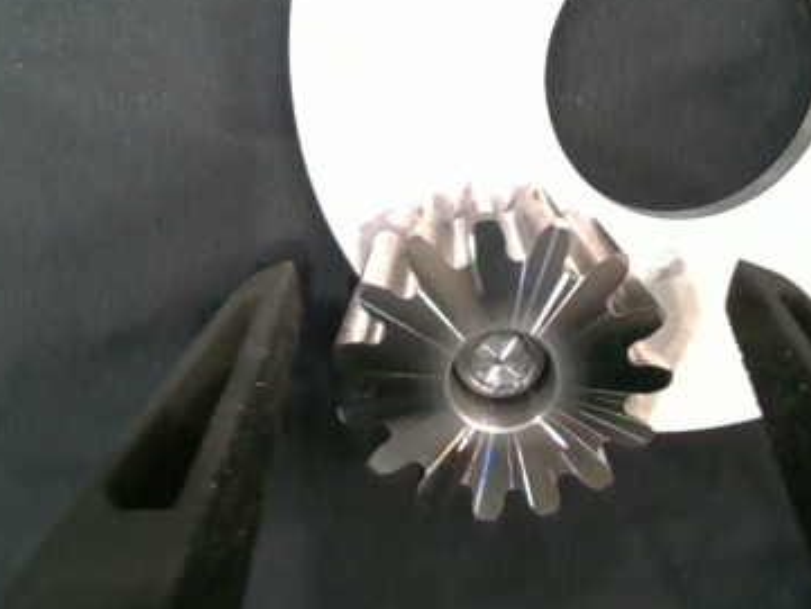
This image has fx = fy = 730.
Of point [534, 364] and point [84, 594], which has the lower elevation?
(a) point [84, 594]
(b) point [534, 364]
(b)

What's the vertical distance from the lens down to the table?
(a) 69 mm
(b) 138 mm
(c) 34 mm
(b)

